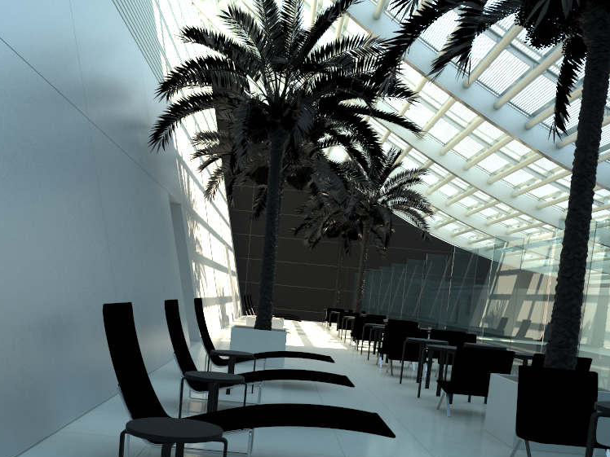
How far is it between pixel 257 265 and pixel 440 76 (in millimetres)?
19909

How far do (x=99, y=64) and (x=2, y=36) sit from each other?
13.2 ft

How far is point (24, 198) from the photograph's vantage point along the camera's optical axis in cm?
601

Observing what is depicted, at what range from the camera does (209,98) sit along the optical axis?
13.2 meters

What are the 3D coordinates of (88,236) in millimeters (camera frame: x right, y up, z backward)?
(-2399, -83, -7917)

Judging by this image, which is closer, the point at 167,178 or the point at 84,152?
the point at 84,152

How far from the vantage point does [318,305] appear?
37.7m

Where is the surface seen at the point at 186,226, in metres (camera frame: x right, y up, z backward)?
(-2.89, 0.06, -17.55)

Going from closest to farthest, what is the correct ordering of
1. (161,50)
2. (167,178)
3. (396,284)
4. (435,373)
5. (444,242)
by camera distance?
(435,373), (167,178), (161,50), (396,284), (444,242)

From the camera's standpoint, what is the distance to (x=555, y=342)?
24.6 feet

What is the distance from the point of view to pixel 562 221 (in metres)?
9.99

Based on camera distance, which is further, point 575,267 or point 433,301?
point 433,301

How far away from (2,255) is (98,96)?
4.88 metres

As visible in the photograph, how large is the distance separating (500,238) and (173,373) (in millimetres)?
6209

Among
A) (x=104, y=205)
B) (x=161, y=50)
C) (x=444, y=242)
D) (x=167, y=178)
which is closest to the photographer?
(x=104, y=205)

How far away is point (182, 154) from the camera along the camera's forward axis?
752 inches

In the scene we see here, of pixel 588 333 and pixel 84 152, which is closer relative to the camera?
pixel 84 152

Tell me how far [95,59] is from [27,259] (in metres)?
4.89

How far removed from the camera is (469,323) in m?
15.5

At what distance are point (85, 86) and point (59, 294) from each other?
11.5 ft

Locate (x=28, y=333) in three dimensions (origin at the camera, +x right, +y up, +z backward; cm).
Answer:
(-219, -81, -547)

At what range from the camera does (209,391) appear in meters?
6.16

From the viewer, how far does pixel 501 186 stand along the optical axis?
25690 millimetres
